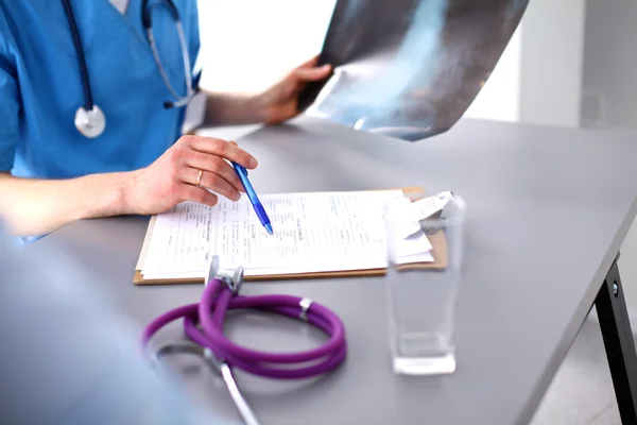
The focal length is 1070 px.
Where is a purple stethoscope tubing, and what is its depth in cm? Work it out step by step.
Location: (254, 357)
Opposite edges: (152, 321), (345, 349)
Apparent size = √((345 − 152)² + (349 − 321)²) = 195 px
Physical size ≈ 17.2 cm
Distance from the camera = focal length × physical size / apparent size = 1070 × 17.2 / 195 = 94.4 cm
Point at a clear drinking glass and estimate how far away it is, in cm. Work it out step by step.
Location: (425, 279)
Opposite edges: (420, 373), (425, 194)
Apparent size = √((425 − 420)² + (373 − 194)²) = 179 px
Physical size ≈ 15.8 cm
Distance from the camera = focal length × physical size / apparent size = 1070 × 15.8 / 179 = 94.4 cm
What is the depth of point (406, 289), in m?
0.95
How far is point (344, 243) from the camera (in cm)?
112.1
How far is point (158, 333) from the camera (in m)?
0.97
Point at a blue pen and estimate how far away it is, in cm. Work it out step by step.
Location: (253, 197)
Opposite edges: (236, 163), (271, 234)
Apparent size = √((271 − 236)² + (234 − 163)²) = 79 px
Physical size ≈ 8.7 cm
Distance from the camera = focal length × physical size / apparent size = 1070 × 8.7 / 79 = 117.8 cm
